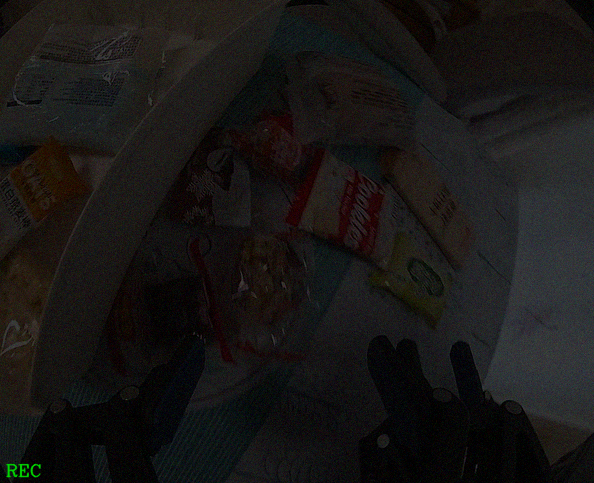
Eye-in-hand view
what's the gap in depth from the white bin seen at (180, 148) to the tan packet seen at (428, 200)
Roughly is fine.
Around 0.08 m.
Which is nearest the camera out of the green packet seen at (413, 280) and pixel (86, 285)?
Pixel (86, 285).
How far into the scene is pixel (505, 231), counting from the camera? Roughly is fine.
Around 0.27 m.
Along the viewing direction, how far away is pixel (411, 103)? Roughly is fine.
Around 0.26 m.
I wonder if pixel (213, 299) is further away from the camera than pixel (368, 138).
No.
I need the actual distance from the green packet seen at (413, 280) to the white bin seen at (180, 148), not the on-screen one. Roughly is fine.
Around 0.18 m.
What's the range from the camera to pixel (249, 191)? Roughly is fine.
Around 0.17 m.
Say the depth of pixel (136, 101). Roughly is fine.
Around 0.16 m.
